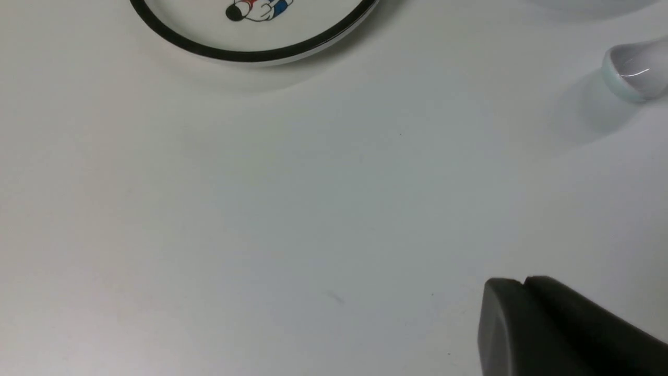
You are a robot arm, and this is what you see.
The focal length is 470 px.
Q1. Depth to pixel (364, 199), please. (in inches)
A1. 11.3 inches

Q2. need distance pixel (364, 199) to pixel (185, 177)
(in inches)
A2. 4.4 inches

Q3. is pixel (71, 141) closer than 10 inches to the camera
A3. nope

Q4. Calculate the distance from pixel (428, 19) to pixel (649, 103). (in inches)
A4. 5.9 inches

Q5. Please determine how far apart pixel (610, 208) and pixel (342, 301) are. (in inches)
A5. 6.6 inches

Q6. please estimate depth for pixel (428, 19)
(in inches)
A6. 12.8 inches

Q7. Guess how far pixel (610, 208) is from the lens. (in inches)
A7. 11.0 inches

